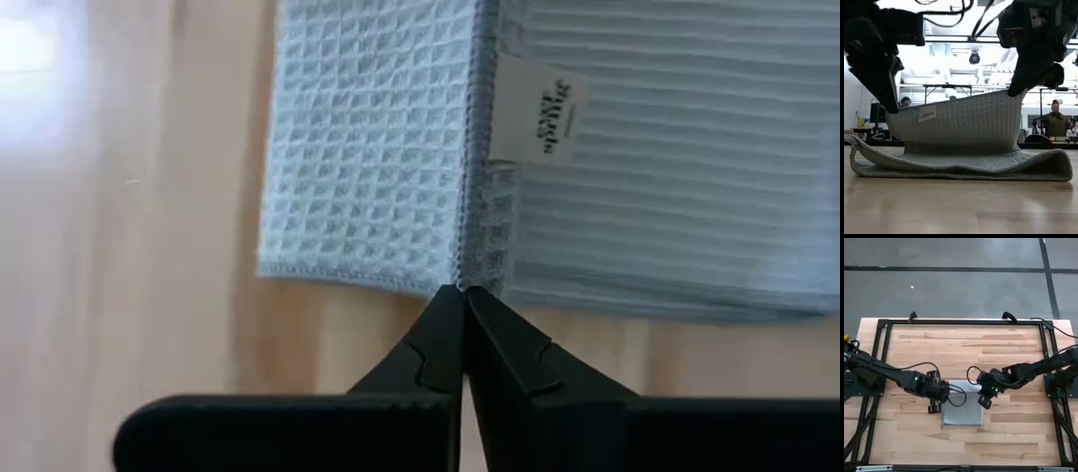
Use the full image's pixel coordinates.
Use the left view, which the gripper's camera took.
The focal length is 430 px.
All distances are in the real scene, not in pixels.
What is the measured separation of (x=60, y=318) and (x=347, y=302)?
140mm

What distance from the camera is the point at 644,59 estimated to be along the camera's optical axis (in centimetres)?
17.2

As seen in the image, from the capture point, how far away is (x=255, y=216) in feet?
0.638

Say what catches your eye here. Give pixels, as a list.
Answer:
- small white tag (540, 115)

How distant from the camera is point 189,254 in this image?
197 mm

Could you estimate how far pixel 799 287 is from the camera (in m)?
0.160

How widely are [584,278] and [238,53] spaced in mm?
187

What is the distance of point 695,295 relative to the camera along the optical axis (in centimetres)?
16.6

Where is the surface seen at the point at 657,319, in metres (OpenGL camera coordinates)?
(0.095, -0.032, -0.173)

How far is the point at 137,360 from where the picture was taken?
0.646 ft

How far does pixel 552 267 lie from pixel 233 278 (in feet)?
0.462

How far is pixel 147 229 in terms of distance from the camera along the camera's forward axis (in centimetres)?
19.9

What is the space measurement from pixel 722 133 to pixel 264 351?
0.214 meters

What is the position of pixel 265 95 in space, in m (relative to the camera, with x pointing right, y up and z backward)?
(-0.073, 0.068, -0.196)

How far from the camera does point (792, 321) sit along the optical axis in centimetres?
16.6
